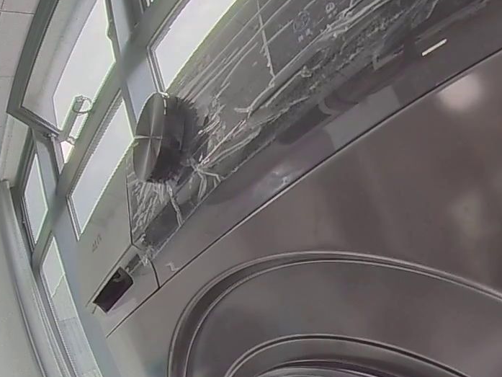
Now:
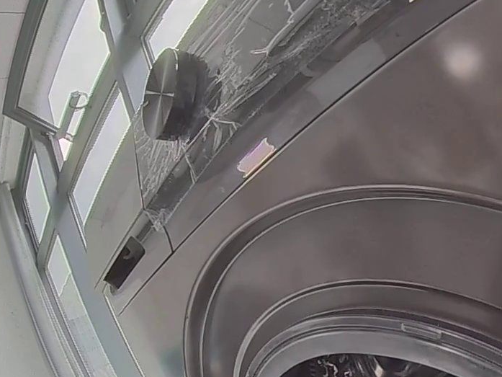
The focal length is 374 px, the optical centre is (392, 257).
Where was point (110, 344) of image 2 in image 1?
[100, 350]
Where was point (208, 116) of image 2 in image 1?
[193, 166]
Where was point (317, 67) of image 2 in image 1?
[296, 132]
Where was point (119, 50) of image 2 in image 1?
[124, 58]
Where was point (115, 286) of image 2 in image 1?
[105, 308]
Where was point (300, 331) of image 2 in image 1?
[277, 376]
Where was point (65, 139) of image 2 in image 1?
[67, 142]
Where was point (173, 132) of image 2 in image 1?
[161, 175]
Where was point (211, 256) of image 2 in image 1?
[195, 297]
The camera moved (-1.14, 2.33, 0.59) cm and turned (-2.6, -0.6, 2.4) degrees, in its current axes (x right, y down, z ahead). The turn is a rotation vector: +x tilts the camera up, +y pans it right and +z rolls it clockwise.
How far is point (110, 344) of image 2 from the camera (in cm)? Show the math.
Match in image 1: (100, 350)
Lens distortion: too large to triangulate
Depth ≈ 206.7 cm
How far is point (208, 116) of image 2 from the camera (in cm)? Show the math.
Match in image 1: (193, 166)
Lens distortion: too large to triangulate
Depth ≈ 19.5 cm
